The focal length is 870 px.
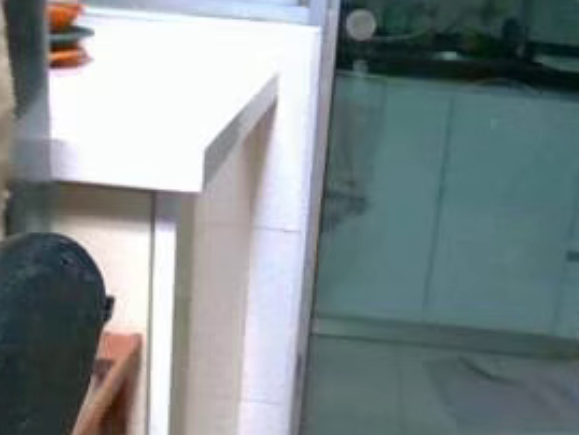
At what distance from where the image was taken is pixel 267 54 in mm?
1022

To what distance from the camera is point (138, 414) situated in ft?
2.277

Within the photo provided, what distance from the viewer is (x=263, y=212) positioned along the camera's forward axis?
1.039 metres

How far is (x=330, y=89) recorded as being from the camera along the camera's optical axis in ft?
3.473

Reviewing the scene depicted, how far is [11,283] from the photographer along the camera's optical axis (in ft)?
0.275

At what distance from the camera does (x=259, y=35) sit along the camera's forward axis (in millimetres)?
1018

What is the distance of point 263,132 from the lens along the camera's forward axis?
101.0cm

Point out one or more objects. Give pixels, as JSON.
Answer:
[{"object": "glass door", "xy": [543, 102]}, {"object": "white counter", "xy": [145, 93]}]

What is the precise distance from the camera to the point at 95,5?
102.2 centimetres

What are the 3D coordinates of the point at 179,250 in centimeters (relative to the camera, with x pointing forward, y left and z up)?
(68.4, 8.7, -2.6)
